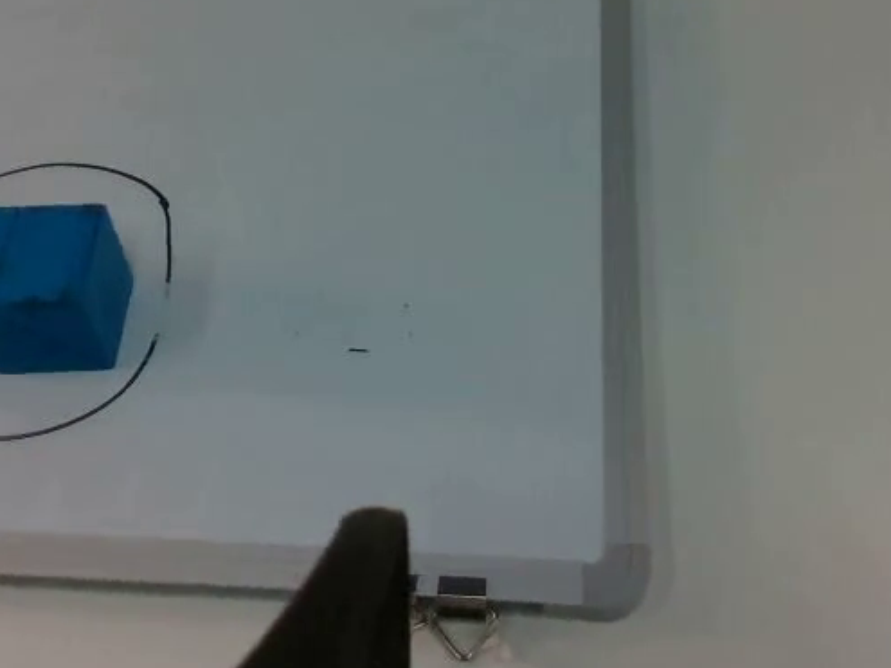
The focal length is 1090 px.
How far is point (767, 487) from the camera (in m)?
0.417
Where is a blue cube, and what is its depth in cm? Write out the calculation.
Location: (47, 287)
Opposite edges: (45, 206), (45, 371)
Span in the image = 371 - 206 = 165 px
Physical span ≈ 6.8 cm
Distance = focal length × physical span / span in the image = 1090 × 6.8 / 165 = 44.9 cm
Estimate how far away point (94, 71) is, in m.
0.580
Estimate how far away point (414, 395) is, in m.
0.443
